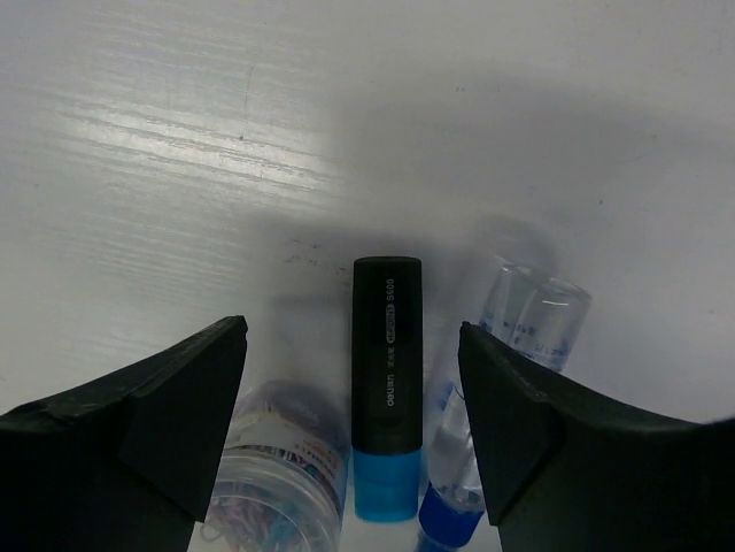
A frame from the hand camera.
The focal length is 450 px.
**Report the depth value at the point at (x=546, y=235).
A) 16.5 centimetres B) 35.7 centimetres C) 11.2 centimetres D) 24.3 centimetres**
A

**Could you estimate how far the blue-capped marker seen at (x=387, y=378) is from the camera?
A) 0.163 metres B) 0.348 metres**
A

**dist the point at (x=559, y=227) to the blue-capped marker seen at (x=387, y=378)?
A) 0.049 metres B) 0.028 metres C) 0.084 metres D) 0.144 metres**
C

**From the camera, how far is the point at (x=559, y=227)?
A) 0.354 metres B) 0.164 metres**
B

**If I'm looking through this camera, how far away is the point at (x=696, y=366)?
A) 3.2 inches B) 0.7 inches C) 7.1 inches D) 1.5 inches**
C

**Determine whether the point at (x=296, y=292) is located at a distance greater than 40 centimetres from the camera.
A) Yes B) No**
B

